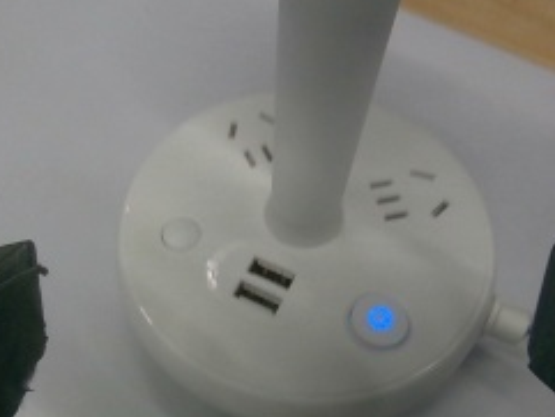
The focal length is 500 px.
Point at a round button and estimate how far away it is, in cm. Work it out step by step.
Pixel: (378, 319)
Opposite edges: (357, 301), (398, 341)
Apparent span = sqrt((398 - 357)^2 + (341 - 301)^2) = 57 px
Physical span ≈ 1.5 cm
Distance = focal length * physical span / apparent span = 500 * 1.5 / 57 = 13.2 cm
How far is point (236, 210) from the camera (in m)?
0.157
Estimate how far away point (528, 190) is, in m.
0.196
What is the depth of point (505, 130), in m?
0.213
